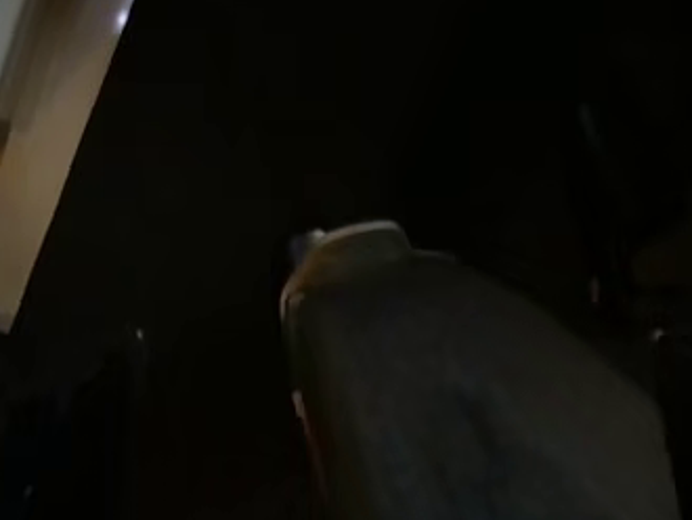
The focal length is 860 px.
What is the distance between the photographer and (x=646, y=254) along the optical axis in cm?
59.5

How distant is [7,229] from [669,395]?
1.823 ft

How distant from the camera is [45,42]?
0.573 m

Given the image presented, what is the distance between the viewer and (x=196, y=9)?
0.590m

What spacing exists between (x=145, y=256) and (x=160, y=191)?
0.155ft

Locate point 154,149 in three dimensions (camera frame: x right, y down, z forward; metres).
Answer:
(-0.134, -0.077, 0.600)

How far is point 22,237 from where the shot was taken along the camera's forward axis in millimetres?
590

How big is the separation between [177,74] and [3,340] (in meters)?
0.221

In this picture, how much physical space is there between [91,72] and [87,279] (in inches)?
5.65

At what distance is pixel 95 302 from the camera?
23.84 inches

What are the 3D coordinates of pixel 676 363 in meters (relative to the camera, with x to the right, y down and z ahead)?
(0.039, 0.012, 0.102)

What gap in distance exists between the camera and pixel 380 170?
0.621 metres

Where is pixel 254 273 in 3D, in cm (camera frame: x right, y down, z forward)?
(-6.6, 1.0, 62.2)

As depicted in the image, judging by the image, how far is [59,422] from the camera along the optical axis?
0.082 meters

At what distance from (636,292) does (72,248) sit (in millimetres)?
401

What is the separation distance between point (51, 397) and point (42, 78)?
21.24 inches

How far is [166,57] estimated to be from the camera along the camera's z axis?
23.33 inches

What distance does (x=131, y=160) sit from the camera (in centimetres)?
59.9
